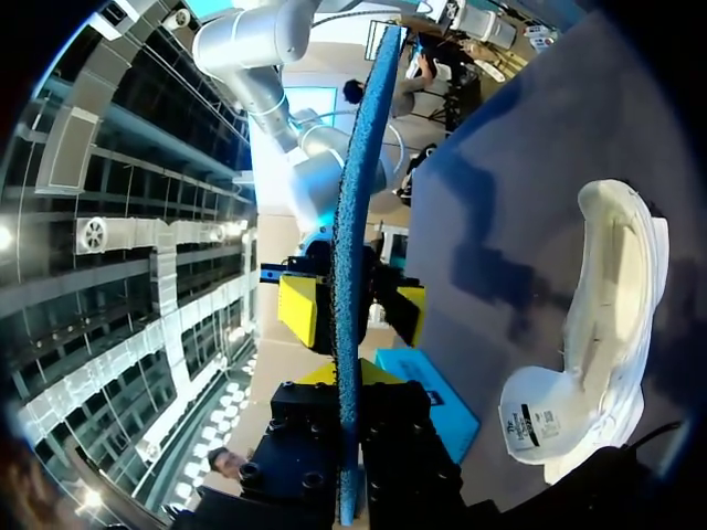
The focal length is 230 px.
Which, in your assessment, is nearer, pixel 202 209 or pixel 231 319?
pixel 202 209

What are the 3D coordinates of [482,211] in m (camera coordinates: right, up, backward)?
(0.266, 0.120, -0.411)

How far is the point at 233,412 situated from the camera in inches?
183.86

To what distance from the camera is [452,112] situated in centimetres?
165.7

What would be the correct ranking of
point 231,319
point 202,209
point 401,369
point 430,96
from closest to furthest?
point 401,369
point 430,96
point 202,209
point 231,319

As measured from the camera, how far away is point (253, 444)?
157.6cm

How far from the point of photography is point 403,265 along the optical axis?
1746mm

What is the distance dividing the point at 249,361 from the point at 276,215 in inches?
232.58

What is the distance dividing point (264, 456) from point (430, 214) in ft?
2.470

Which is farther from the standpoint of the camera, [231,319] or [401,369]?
[231,319]

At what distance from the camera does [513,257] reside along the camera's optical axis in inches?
12.31

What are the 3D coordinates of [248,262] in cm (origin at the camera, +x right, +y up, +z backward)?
(-328.7, 26.5, -694.9)

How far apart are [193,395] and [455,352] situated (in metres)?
6.467

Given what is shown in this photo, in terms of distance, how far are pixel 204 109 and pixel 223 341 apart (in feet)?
21.330

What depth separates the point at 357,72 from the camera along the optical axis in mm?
1697

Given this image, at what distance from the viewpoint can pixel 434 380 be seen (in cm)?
47.8

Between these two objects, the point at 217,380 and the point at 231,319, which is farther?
the point at 231,319

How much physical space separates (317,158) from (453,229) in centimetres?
38.1

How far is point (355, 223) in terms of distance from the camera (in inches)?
2.40

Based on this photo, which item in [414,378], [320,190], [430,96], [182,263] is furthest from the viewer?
[182,263]

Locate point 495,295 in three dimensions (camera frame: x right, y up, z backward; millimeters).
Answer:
(253, -44, -353)

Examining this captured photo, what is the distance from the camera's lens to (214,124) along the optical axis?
430.5 centimetres

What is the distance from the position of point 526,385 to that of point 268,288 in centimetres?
251.2
